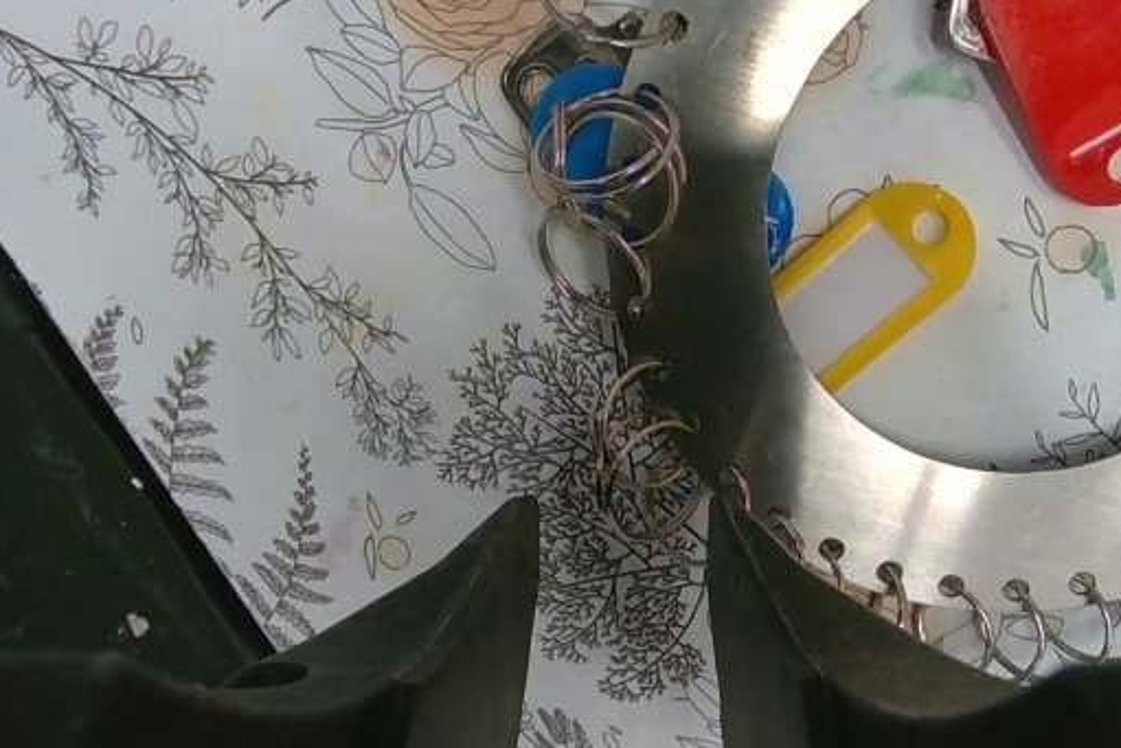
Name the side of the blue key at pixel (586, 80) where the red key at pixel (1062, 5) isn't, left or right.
left

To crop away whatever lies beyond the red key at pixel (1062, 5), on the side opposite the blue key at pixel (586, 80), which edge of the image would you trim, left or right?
right

